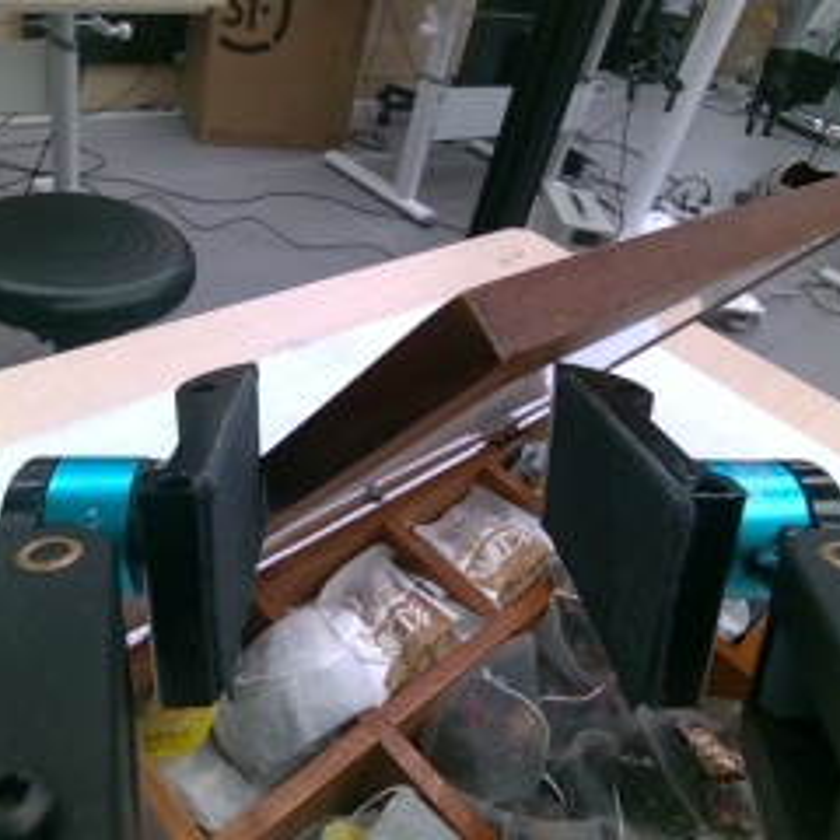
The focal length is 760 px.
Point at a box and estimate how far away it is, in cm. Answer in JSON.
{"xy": [274, 50], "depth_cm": 234.4}
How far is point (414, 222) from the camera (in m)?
2.312
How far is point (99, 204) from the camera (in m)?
1.071
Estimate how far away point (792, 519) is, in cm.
8.0
